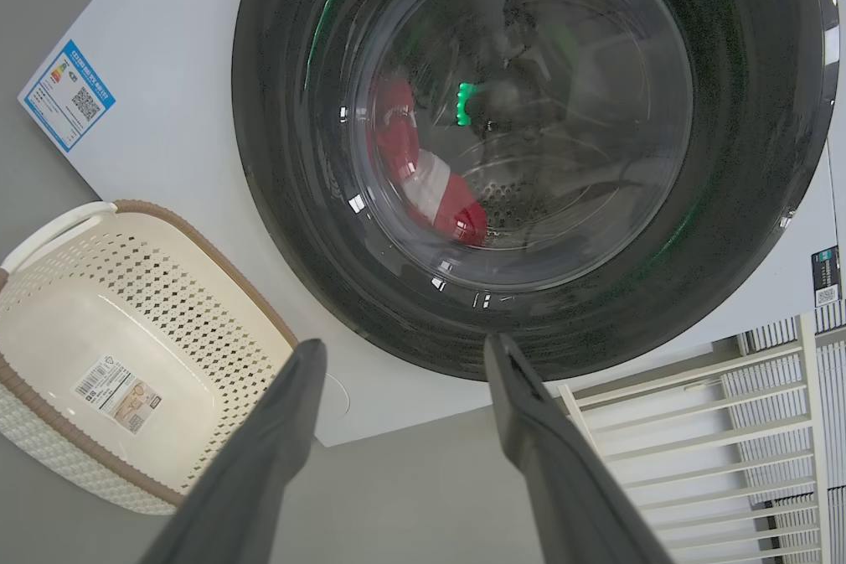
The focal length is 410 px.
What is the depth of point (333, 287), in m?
0.42
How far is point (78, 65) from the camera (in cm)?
38.8
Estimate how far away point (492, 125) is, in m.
0.43
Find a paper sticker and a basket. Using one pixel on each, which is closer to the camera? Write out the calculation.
Paper sticker: pixel (69, 100), depth ≈ 40.8 cm
Basket: pixel (126, 345), depth ≈ 45.5 cm
Compare the depths: 40.8 < 45.5
Closer: paper sticker
